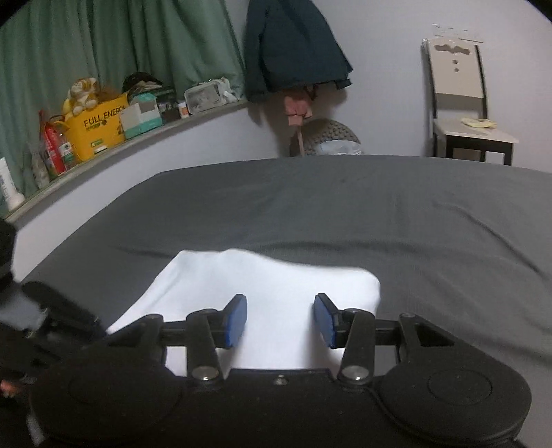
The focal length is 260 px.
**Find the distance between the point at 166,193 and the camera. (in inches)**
roughly 22.5 inches

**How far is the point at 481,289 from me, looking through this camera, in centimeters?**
roughly 19.1 centimeters

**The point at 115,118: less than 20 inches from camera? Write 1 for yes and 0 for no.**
0

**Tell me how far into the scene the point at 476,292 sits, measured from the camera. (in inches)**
roughly 7.5 inches

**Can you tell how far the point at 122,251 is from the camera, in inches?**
roughly 15.0 inches

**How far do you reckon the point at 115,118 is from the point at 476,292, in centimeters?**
roughly 128.9 centimeters

